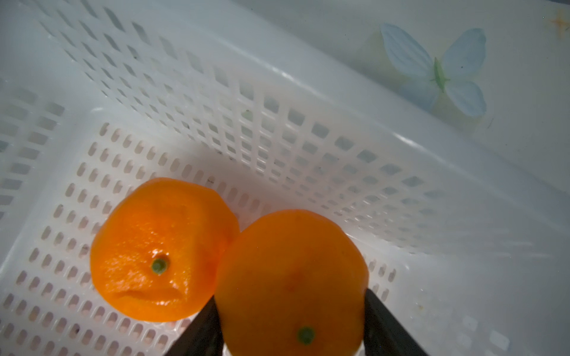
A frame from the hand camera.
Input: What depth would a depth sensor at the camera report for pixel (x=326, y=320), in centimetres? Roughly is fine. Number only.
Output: 7
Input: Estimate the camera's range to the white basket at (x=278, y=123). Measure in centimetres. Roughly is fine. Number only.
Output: 9
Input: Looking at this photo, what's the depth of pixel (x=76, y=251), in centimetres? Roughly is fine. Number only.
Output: 15
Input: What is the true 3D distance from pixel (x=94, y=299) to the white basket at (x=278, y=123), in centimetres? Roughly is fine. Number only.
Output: 19
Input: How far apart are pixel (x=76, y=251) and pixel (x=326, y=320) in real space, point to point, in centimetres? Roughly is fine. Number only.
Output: 19
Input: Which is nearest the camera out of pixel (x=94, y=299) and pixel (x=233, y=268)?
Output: pixel (x=233, y=268)
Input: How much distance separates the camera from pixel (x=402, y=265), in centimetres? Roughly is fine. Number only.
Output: 17
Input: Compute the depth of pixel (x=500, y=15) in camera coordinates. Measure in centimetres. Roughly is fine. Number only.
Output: 20
